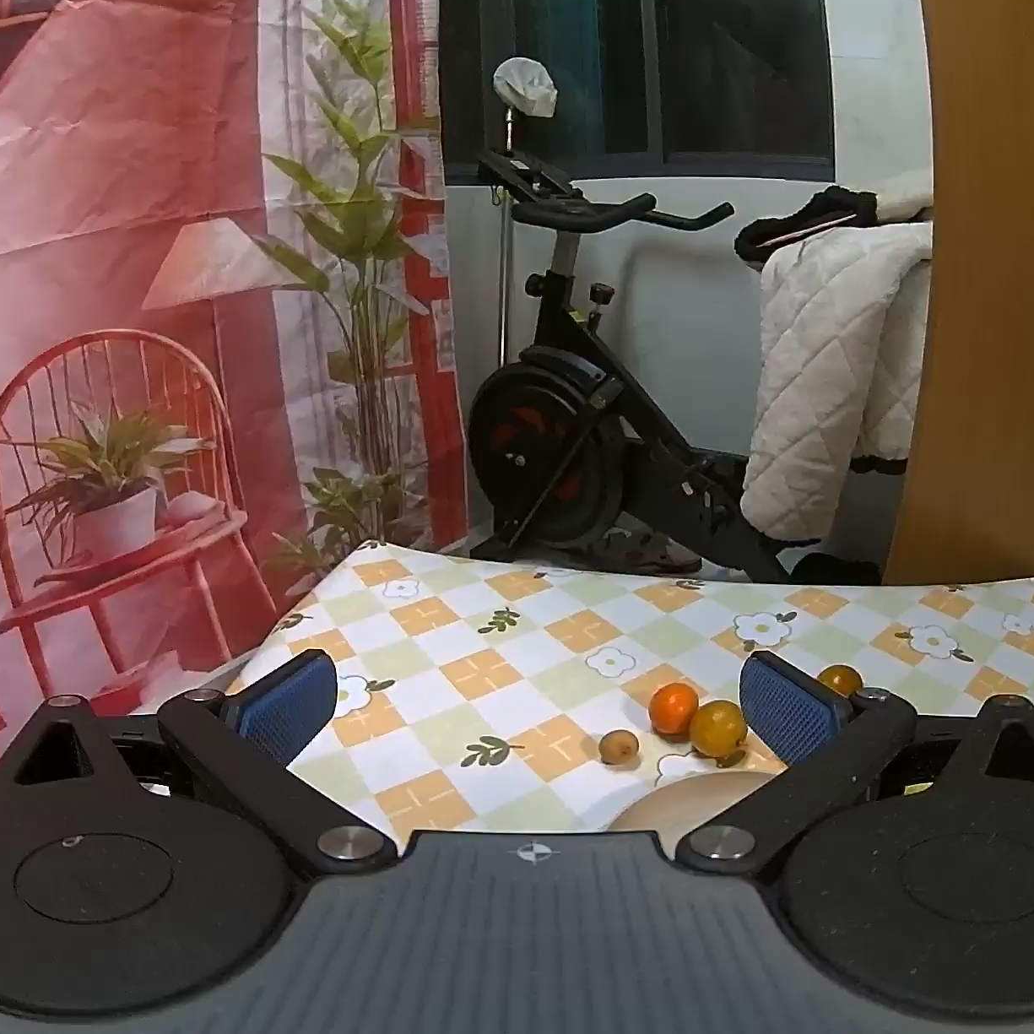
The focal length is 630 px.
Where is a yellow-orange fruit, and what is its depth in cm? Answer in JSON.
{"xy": [717, 728], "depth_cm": 42.0}
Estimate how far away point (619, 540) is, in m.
1.584
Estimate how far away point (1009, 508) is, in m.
0.640
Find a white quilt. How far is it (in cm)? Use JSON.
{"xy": [830, 393], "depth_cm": 85.7}
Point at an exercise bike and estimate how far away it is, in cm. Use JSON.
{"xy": [568, 410], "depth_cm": 140.2}
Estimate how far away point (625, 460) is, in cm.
141.1
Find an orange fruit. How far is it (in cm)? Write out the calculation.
Pixel: (673, 707)
Endpoints: (662, 738), (681, 682)
Size in pixels = sqrt((681 - 662)**2 + (738 - 682)**2) = 59 px
True size ~ 4.5 cm
Distance = focal length * true size / size in pixels = 630 * 4.5 / 59 = 48.1 cm
